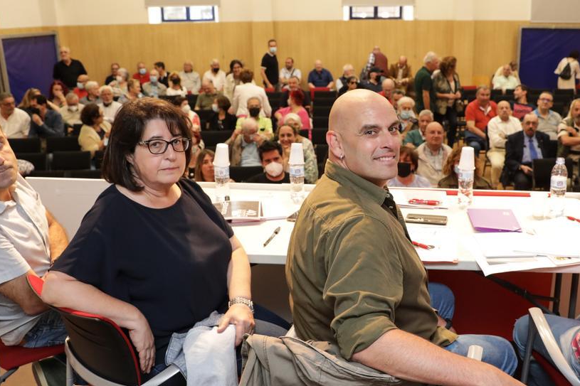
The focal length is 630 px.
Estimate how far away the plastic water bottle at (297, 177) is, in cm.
333.4
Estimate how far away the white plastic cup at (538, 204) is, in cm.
323.8
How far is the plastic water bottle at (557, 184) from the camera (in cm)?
319.9
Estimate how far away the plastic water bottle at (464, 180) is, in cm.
326.4
